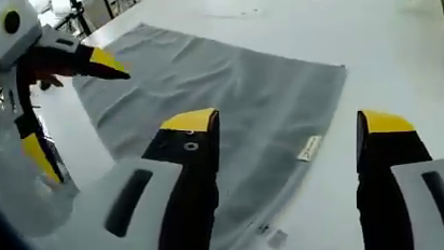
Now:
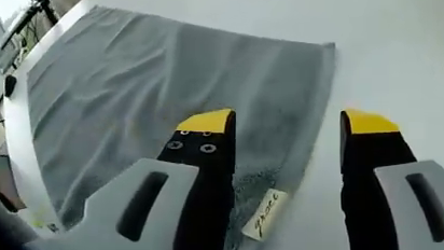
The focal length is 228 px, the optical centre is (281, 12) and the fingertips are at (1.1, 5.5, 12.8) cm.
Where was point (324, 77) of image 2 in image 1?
[337, 88]
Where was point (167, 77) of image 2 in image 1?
[238, 83]
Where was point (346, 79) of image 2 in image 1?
[350, 90]
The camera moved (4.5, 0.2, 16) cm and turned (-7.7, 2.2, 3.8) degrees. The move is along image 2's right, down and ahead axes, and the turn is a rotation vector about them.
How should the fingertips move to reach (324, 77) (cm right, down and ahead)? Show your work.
Same point in image 1: (337, 88)
Lens distortion: too large to triangulate
Estimated depth ≈ 19.3 cm
Right of the camera ≈ 3.9 cm
Down from the camera ≈ 5.7 cm
Offset = (right, down, depth) - fingertips = (3.9, 5.7, 19.3) - (1.1, 5.5, 12.8) = (2.8, 0.2, 6.5) cm
Between the fingers? no
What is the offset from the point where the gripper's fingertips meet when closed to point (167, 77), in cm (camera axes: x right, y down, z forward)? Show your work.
Same point in image 1: (238, 83)
Lens distortion: too large to triangulate
Estimated depth ≈ 23.1 cm
Right of the camera ≈ -13.0 cm
Down from the camera ≈ 7.5 cm
Offset = (right, down, depth) - fingertips = (-13.0, 7.5, 23.1) - (1.1, 5.5, 12.8) = (-14.1, 2.0, 10.3) cm
Between the fingers? no
